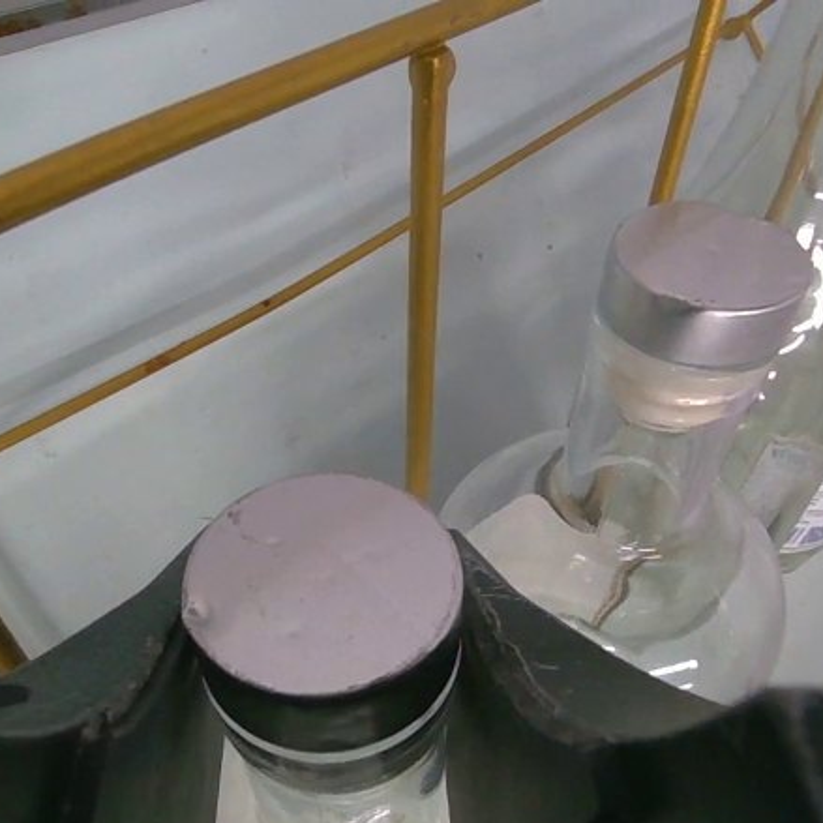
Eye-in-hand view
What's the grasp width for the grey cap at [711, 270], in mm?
31 millimeters

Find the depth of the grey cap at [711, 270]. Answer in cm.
13 centimeters

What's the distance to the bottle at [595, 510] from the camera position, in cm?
18 centimeters

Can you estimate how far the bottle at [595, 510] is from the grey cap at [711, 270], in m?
0.06 meters

